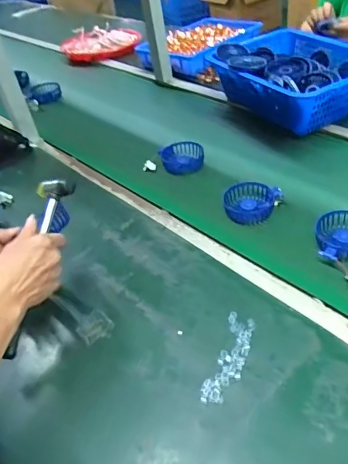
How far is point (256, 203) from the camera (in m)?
0.719
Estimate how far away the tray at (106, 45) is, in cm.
143.2
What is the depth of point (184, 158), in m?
0.855
